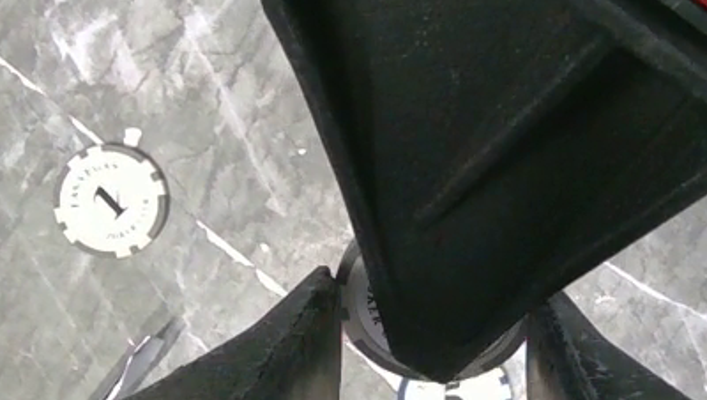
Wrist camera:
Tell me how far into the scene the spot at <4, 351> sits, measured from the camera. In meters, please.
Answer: 0.295 meters
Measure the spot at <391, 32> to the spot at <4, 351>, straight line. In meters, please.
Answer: 0.243 meters
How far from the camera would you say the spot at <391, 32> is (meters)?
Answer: 0.104 meters
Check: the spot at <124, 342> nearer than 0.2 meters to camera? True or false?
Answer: false
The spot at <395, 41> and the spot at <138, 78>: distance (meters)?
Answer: 0.198 meters
